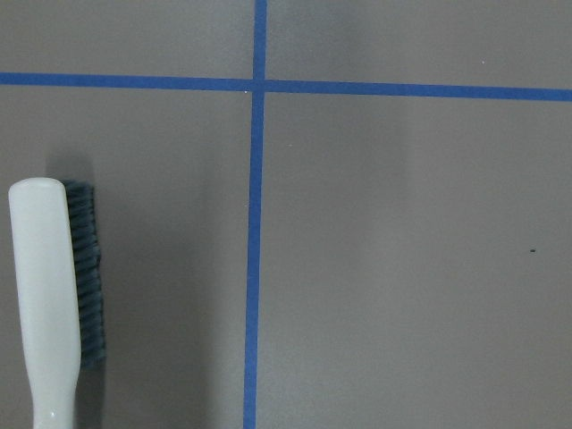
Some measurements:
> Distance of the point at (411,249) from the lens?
It's roughly 34.0cm from the lens.
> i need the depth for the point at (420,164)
It's roughly 34.1cm from the lens.
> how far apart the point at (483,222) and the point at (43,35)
I'd say 39.2cm.
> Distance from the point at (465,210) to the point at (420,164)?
About 5.3cm, straight-line.
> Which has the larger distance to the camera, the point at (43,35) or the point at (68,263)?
The point at (43,35) is the more distant one.
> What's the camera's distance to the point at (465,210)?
It's 34.1cm away.
